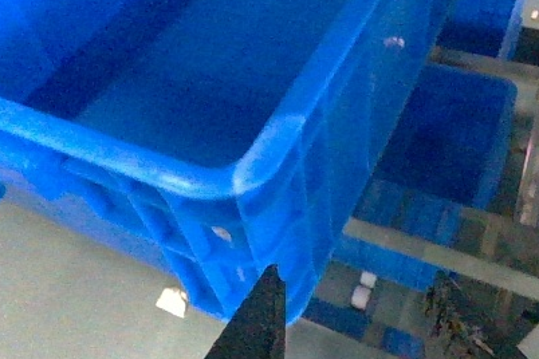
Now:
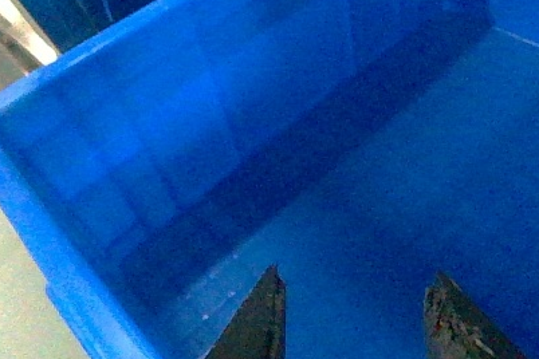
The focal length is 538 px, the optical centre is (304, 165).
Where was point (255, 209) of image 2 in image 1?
[75, 96]
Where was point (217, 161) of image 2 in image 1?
[31, 63]
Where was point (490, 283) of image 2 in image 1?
[271, 103]
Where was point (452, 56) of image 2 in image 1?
out of view
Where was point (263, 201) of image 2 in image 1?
[81, 89]
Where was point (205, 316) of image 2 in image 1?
hidden
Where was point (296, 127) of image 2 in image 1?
[99, 33]
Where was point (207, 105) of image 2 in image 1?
[7, 7]
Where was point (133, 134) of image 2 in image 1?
out of view
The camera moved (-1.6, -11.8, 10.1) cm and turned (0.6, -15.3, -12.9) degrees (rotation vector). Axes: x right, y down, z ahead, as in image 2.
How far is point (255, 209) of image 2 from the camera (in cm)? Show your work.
In image 1: (75, 96)
Lens distortion: small
With the camera's turn undone = (75, 96) rotated by (-0.6, 15.3, 12.9) degrees = (248, 76)
Shift in y = 76 - 209 = -133 px
Pixels from centre = 76 - 165 = -89 px
Depth = (focal length * move down - pixels from centre * move ahead) / shift = (538 * (-11.8) - (-89) * 10.1) / (-133) = (-6348.4 - (-898.9)) / (-133) = -5449.5 / (-133) = 41.0 cm
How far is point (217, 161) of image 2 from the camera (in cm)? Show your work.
In image 1: (31, 63)
Lens distortion: small
With the camera's turn undone = (31, 63) rotated by (-0.6, 15.3, 12.9) degrees = (218, 39)
Shift in y = 39 - 161 = -122 px
Pixels from centre = 39 - 165 = -126 px
Depth = (focal length * move down - pixels from centre * move ahead) / shift = (538 * (-11.8) - (-126) * 10.1) / (-122) = (-6348.4 - (-1272.6)) / (-122) = -5075.8 / (-122) = 41.6 cm
